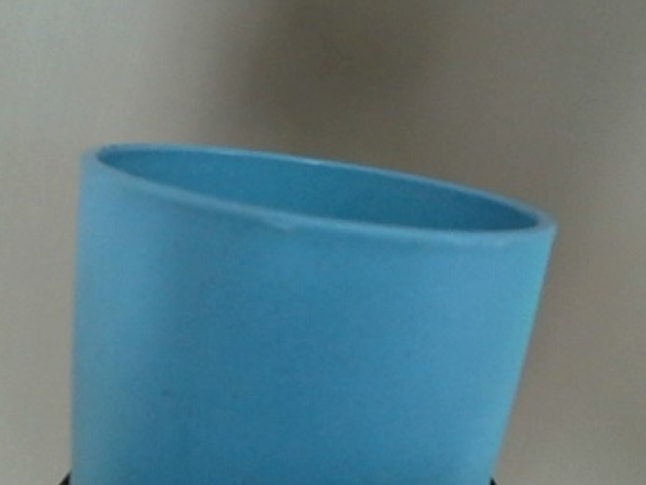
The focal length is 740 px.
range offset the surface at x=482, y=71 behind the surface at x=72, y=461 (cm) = 24.1
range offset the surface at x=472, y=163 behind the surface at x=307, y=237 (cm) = 28.9
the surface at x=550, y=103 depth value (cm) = 38.0
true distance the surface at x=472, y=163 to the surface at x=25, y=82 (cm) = 22.5
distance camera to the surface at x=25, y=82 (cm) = 33.9
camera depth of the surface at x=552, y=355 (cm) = 44.8
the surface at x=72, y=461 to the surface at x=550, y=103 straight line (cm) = 32.0
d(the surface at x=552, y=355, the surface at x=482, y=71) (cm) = 18.5
